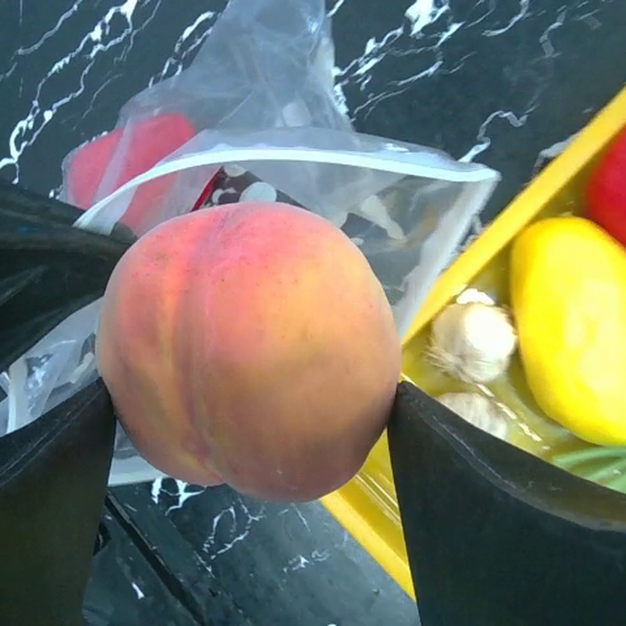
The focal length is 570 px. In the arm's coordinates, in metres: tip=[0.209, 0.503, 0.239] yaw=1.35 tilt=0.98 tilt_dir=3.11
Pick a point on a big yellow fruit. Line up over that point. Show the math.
Big yellow fruit: pixel (248, 342)
Going straight down, the gripper lands at: (229, 385)
Error right in the picture ~ 0.014 m
Error up in the picture ~ 0.010 m
Picture right, in the arm's axes = (cos(yaw), sin(yaw)) = (cos(1.35), sin(1.35)) = (0.219, 0.976)
Picture up, in the arm's axes = (-sin(yaw), cos(yaw)) = (-0.976, 0.219)
Move = error right * picture right + error up * picture up = 0.014 * (0.219, 0.976) + 0.010 * (-0.976, 0.219) = (-0.007, 0.016) m
New position = tip + move = (0.209, 0.503) + (-0.007, 0.016) = (0.202, 0.519) m
Distance to move = sqrt((-0.007)**2 + 0.016**2) = 0.017 m
Already lined up (within 0.02 m)? 0.017 < 0.02, so yes
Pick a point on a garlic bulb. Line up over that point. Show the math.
Garlic bulb: pixel (471, 346)
Going straight down, the gripper lands at: (229, 385)
Error right in the picture ~ 0.079 m
Error up in the picture ~ 0.015 m
Picture right, in the arm's axes = (cos(yaw), sin(yaw)) = (cos(1.35), sin(1.35)) = (0.219, 0.976)
Picture up, in the arm's axes = (-sin(yaw), cos(yaw)) = (-0.976, 0.219)
Move = error right * picture right + error up * picture up = 0.079 * (0.219, 0.976) + 0.015 * (-0.976, 0.219) = (0.003, 0.080) m
New position = tip + move = (0.209, 0.503) + (0.003, 0.080) = (0.212, 0.583) m
Distance to move = sqrt(0.003**2 + 0.080**2) = 0.080 m
Already lined up (within 0.02 m)? 0.080 >= 0.02, so no
